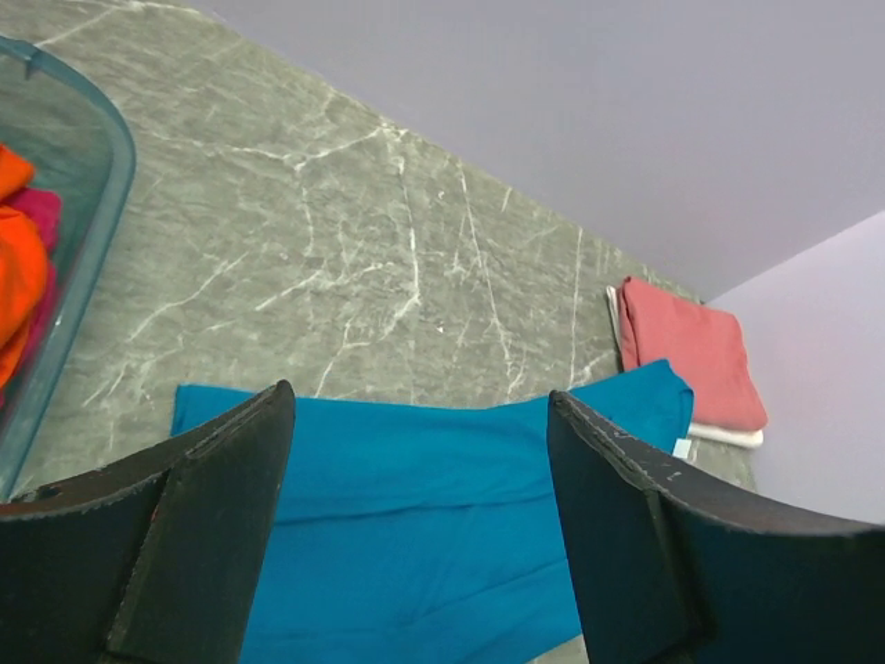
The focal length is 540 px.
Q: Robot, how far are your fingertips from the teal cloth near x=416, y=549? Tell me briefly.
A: Approximately 13 inches.
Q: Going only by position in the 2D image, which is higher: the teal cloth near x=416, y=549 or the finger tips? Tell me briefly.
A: In the 2D image, the finger tips appear higher than the teal cloth near x=416, y=549.
